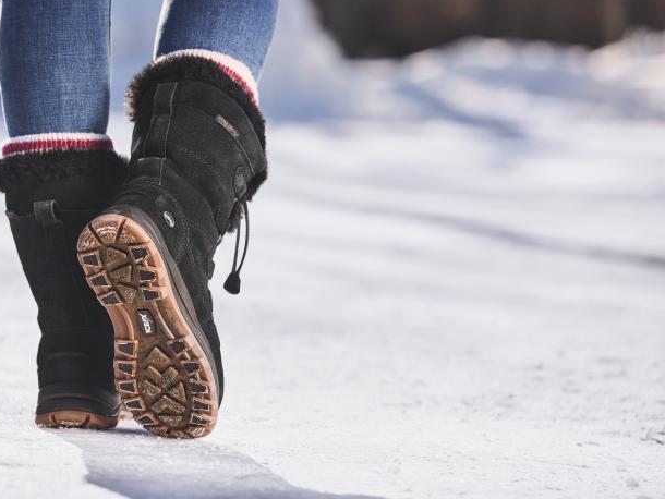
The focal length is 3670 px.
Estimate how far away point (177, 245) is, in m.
3.631
